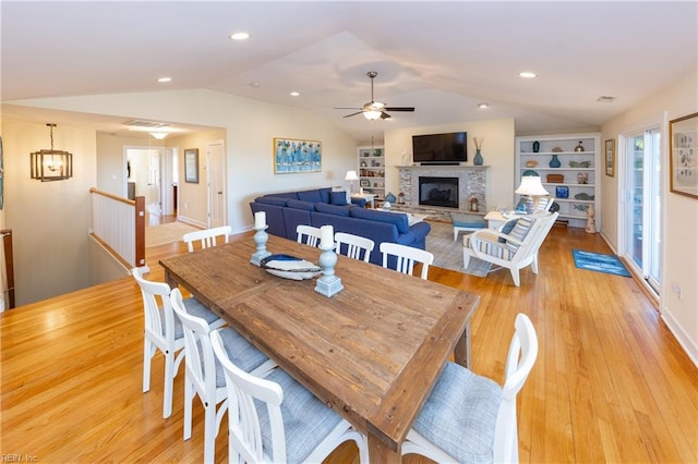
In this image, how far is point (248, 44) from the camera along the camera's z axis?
303 centimetres

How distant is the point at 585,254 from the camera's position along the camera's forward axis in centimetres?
510

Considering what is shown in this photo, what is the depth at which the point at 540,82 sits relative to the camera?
11.8 feet

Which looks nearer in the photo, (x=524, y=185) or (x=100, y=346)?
(x=100, y=346)

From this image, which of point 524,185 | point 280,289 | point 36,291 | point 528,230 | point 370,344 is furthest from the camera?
point 36,291

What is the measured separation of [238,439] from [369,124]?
27.4ft

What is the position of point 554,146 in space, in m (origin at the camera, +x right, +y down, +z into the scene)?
(4.66, -1.94, 7.34)

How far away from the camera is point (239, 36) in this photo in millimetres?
2764

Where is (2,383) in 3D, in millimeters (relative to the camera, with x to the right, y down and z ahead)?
(-2337, 1027, 2188)

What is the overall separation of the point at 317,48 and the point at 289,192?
13.2 feet

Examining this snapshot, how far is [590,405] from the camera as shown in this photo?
196cm

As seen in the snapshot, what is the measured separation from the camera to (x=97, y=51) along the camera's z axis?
7.84ft

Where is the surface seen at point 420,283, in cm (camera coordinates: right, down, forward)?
(43, 31, 193)

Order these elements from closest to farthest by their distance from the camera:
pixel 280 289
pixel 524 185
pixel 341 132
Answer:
1. pixel 280 289
2. pixel 524 185
3. pixel 341 132

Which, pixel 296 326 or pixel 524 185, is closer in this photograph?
pixel 296 326

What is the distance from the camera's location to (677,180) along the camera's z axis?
271 cm

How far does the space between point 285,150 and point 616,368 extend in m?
6.95

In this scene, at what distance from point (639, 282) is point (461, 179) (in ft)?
14.7

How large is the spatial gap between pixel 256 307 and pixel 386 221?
264 centimetres

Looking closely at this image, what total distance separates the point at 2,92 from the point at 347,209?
12.2ft

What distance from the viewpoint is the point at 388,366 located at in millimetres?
1202

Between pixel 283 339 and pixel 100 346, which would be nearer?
pixel 283 339

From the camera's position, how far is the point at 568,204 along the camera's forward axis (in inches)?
288
